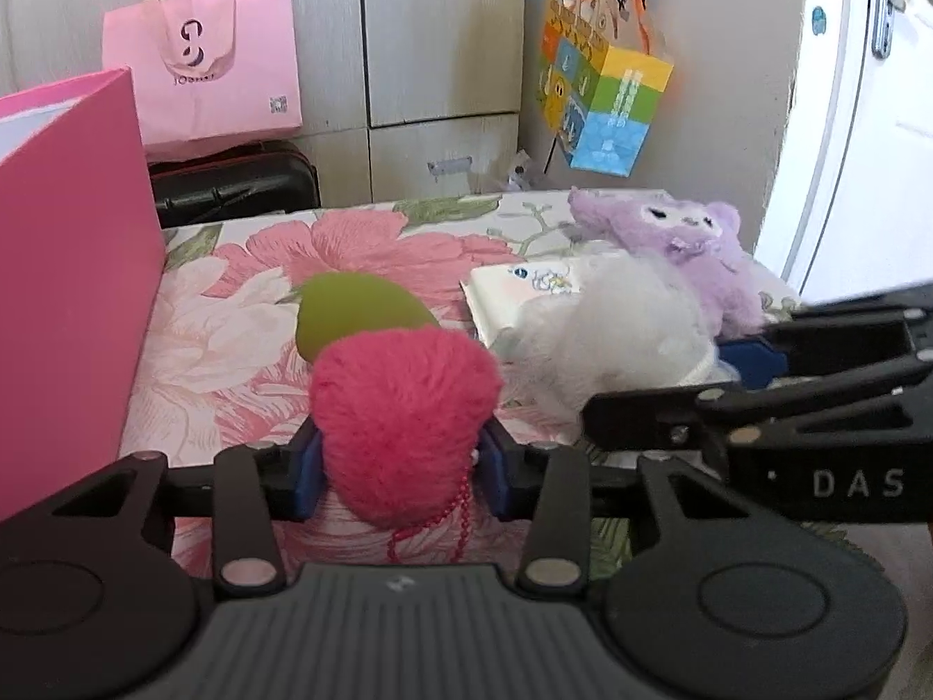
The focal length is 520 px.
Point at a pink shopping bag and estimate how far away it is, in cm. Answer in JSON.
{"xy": [204, 67], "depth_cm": 69.5}
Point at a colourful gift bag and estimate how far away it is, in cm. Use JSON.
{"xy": [604, 88], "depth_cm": 61.6}
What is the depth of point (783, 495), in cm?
7.3
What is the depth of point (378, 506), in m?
0.13
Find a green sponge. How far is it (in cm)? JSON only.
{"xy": [357, 311], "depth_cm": 17.3}
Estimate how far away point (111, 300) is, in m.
0.18
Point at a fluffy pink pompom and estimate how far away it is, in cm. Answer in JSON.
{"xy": [402, 411], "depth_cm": 12.9}
